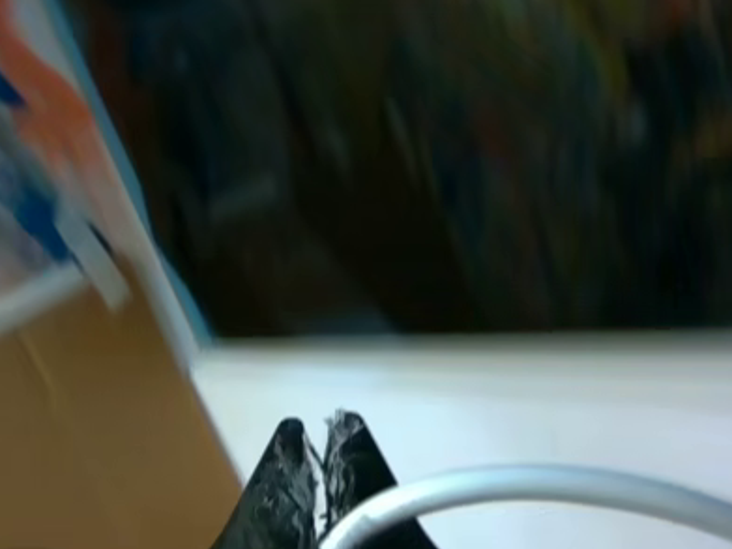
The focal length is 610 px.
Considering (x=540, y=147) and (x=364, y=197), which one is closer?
(x=364, y=197)

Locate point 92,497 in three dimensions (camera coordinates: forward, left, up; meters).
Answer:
(0.992, 0.460, -0.375)

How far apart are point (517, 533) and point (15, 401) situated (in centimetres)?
75.8

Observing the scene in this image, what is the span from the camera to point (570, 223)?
183.7 cm

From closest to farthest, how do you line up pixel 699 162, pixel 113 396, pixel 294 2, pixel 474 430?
1. pixel 474 430
2. pixel 113 396
3. pixel 294 2
4. pixel 699 162

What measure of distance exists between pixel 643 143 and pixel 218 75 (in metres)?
1.10

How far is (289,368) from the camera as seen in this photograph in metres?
0.93

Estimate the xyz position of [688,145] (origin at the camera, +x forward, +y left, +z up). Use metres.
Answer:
(1.564, -0.789, 0.321)

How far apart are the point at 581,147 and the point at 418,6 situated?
0.59 m

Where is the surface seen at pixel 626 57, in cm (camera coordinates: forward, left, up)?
(158.2, -65.3, 55.1)

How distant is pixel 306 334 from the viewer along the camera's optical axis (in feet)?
3.98

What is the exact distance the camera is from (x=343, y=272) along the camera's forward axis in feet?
4.65

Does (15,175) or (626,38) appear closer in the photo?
(15,175)

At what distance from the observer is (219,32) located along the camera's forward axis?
1.26 m

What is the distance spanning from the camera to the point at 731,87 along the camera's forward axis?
4.813 ft

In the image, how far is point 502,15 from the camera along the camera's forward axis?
1.71 metres

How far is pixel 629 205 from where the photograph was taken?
1702 millimetres

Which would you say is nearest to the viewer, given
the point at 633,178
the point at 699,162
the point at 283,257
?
the point at 283,257

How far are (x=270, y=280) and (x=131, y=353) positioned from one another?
332mm

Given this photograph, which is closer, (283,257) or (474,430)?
(474,430)

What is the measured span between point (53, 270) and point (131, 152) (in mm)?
264

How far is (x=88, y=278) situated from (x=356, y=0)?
996mm

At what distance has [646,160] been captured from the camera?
163.9 cm
